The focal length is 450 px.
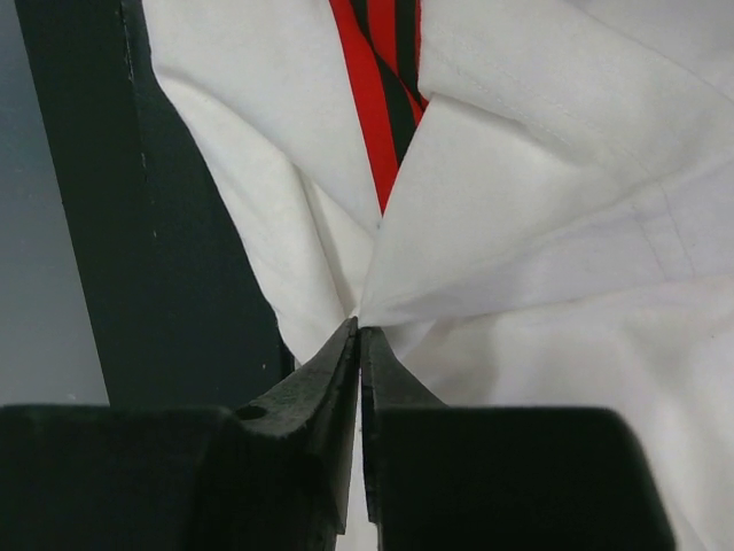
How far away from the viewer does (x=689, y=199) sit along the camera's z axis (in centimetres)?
13.3

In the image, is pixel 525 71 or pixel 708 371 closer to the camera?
pixel 525 71

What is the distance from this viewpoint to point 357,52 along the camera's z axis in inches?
5.66

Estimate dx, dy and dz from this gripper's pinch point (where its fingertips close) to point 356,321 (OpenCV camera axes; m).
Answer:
(-0.001, -0.003, -0.007)

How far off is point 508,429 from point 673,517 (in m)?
0.18

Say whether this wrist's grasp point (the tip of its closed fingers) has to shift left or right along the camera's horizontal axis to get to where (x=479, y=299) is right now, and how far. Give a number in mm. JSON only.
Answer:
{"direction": "right", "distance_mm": 40}

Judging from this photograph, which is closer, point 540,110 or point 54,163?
point 540,110

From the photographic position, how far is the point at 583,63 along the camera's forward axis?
123 mm

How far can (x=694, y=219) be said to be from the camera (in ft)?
0.45

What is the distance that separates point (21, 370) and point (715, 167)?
376 mm

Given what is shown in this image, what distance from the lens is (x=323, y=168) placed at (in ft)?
0.51

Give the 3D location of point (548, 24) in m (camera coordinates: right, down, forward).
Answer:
(0.047, -0.068, 0.122)

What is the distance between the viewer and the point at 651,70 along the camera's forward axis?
12.2 cm

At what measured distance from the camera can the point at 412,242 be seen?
0.14 meters

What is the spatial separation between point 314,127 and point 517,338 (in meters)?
0.10

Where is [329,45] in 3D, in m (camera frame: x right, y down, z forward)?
(-0.015, -0.073, 0.143)

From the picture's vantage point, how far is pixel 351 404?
0.08 metres

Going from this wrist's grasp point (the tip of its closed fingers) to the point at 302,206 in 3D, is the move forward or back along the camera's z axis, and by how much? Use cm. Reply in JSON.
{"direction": "forward", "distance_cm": 2.6}

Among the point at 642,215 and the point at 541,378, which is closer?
the point at 642,215

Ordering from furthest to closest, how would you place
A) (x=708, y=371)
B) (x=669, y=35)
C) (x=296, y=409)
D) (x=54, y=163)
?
(x=54, y=163)
(x=708, y=371)
(x=669, y=35)
(x=296, y=409)

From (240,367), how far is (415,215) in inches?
5.37

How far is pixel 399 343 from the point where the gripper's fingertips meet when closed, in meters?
0.02

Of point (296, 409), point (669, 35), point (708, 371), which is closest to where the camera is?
point (296, 409)

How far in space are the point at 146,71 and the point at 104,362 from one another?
0.17 metres

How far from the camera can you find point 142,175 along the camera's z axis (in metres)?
0.20

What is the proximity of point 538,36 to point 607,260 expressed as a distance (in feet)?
0.23

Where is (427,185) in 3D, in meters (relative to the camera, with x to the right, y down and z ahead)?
(0.016, -0.028, 0.143)
